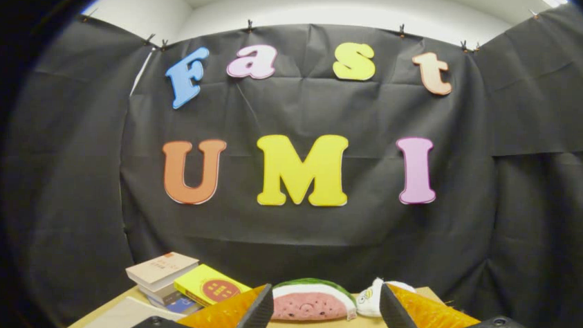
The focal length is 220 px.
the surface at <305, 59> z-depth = 90 centimeters.
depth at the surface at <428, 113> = 82 centimeters.
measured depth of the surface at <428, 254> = 72 centimeters.
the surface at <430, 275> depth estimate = 70 centimeters.
